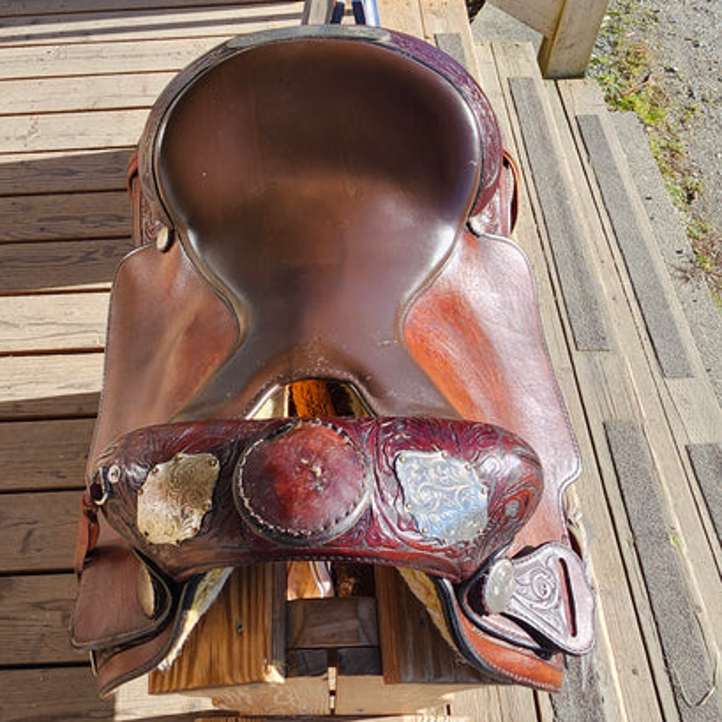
Q1. What is the length of the engraved silver corner plate at pixel <442, 495> at its widest or tallest, whichever is longer in millimeters?
A1. 84

Q2. What's the depth of the engraved silver corner plate at pixel <442, 495> in this frame in millimeters?
A2. 702

